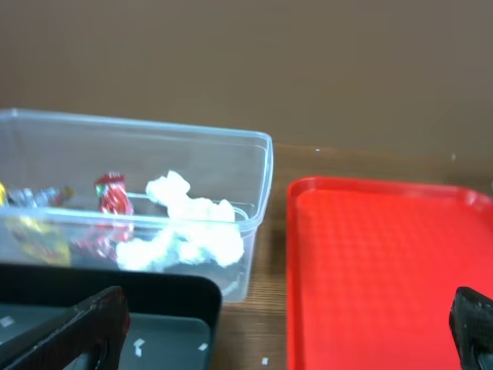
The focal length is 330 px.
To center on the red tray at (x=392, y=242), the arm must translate right.
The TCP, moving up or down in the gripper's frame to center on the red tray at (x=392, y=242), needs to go 159 mm down.
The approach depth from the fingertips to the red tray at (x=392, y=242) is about 252 mm.
